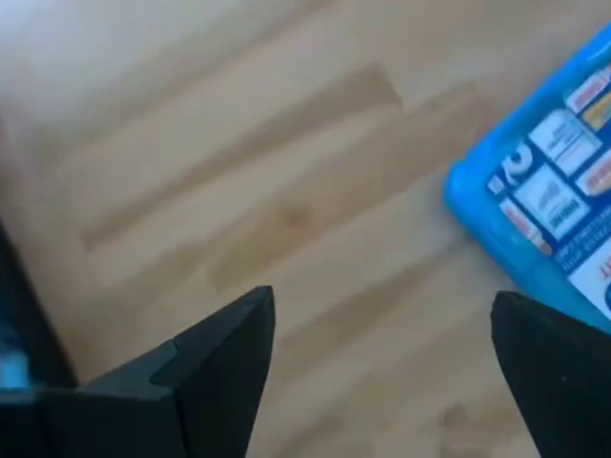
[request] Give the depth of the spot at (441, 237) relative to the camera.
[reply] The depth is 10.7 in.
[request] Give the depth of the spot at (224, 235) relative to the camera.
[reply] The depth is 11.7 in.
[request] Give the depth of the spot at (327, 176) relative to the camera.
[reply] The depth is 11.3 in.
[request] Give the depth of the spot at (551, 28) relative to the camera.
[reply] The depth is 10.5 in.
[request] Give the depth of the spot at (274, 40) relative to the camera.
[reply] The depth is 11.8 in.
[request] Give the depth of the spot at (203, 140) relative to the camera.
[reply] The depth is 12.0 in.
